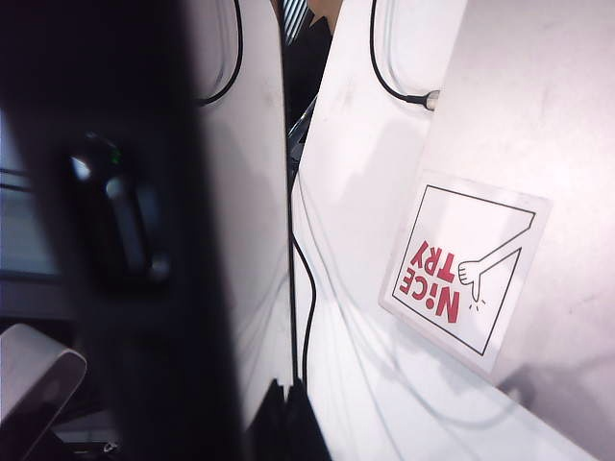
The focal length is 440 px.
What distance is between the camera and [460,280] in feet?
0.800

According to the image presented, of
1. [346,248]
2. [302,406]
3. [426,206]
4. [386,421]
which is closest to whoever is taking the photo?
[302,406]

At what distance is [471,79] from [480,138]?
40 mm

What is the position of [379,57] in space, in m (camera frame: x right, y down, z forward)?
(0.057, -0.148, 0.376)

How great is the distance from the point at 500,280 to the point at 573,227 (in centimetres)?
4.4

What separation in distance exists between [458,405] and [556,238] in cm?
11.2

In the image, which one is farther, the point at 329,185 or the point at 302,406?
the point at 329,185

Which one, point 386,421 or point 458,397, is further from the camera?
point 386,421

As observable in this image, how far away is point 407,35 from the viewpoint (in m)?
0.347

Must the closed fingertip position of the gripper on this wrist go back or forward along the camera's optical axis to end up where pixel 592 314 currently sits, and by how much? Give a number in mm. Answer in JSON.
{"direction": "forward", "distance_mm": 88}

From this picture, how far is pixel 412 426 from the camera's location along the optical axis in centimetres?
27.6

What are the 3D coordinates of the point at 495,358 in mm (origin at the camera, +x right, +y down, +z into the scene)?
(91, 65, 219)

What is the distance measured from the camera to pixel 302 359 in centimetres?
40.6

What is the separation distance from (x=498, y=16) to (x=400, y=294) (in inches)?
6.81

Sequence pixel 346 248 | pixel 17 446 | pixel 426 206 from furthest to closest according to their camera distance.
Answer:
1. pixel 346 248
2. pixel 426 206
3. pixel 17 446

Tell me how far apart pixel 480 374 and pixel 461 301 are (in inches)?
1.51

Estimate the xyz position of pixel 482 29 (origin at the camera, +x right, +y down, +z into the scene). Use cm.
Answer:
(9.9, -11.7, 25.6)

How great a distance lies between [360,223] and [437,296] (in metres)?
0.119

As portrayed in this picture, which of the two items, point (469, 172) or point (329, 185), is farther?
point (329, 185)

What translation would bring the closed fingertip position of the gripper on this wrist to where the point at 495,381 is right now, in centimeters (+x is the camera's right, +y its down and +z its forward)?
(9.9, 3.9, 12.2)

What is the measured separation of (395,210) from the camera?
1.072 ft

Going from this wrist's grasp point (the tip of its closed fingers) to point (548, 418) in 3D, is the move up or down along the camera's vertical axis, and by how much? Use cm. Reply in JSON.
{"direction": "down", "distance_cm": 4.6}

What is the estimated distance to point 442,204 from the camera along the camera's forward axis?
0.864ft

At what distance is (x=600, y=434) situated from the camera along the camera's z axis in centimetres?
17.4

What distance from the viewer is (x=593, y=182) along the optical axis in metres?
0.190

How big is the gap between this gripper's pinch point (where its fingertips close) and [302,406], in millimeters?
11

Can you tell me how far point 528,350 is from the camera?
0.672ft
